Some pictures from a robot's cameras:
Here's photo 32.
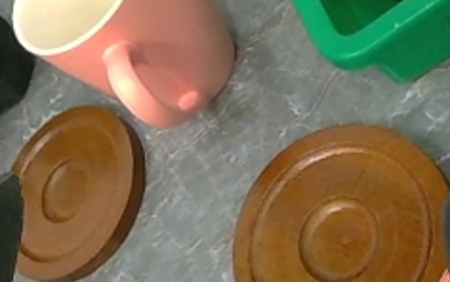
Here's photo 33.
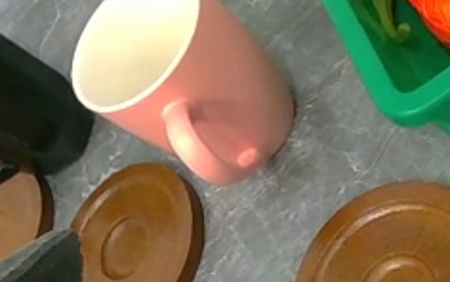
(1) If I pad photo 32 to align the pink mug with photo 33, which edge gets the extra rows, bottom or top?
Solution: top
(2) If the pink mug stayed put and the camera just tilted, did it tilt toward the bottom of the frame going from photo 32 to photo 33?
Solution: no
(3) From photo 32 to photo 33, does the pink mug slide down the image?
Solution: yes
